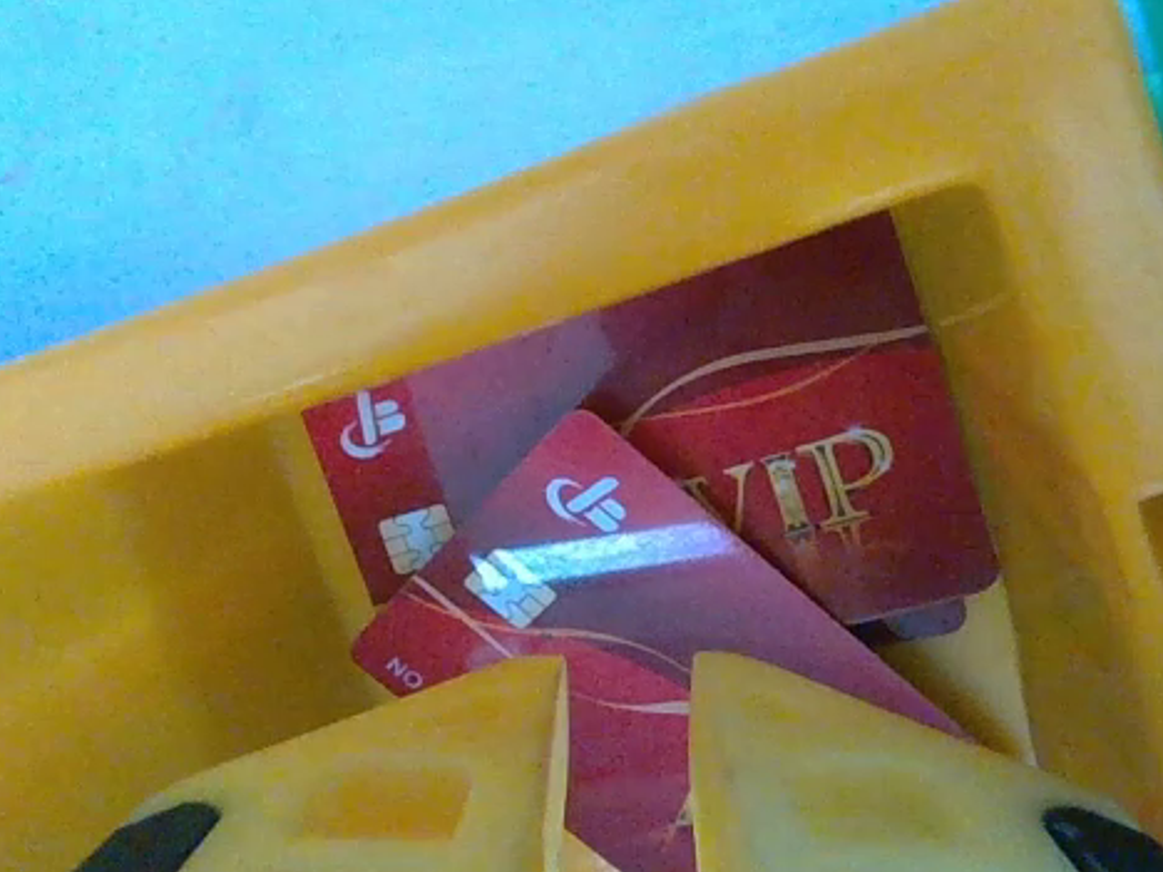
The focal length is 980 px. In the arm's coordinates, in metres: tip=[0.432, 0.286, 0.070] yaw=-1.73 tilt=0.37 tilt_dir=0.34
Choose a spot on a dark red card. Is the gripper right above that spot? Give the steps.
Dark red card: pixel (590, 560)
Where the gripper would land: (677, 573)
Error right in the image ~ -0.011 m
Error up in the image ~ 0.001 m
Image right, in the arm's axes = (cos(yaw), sin(yaw)) = (cos(-1.73), sin(-1.73)) = (-0.159, -0.987)
Image up, in the arm's axes = (-sin(yaw), cos(yaw)) = (0.987, -0.159)
Move = error right * image right + error up * image up = -0.011 * (-0.159, -0.987) + 0.001 * (0.987, -0.159) = (0.003, 0.011) m
Goal = tip + move = (0.432, 0.286) + (0.003, 0.011) = (0.435, 0.297) m
Distance to move = sqrt(0.003**2 + 0.011**2) = 0.011 m
Lined up (within 0.02 m)? 0.011 < 0.02, so yes
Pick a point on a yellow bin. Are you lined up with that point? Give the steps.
Yellow bin: pixel (93, 590)
Where the gripper would land: (677, 573)
Error right in the image ~ -0.060 m
Error up in the image ~ 0.004 m
Image right, in the arm's axes = (cos(yaw), sin(yaw)) = (cos(-1.73), sin(-1.73)) = (-0.159, -0.987)
Image up, in the arm's axes = (-sin(yaw), cos(yaw)) = (0.987, -0.159)
Move = error right * image right + error up * image up = -0.060 * (-0.159, -0.987) + 0.004 * (0.987, -0.159) = (0.013, 0.059) m
Goal = tip + move = (0.432, 0.286) + (0.013, 0.059) = (0.445, 0.345) m
Distance to move = sqrt(0.013**2 + 0.059**2) = 0.060 m
Lined up (within 0.02 m)? 0.060 >= 0.02, so no
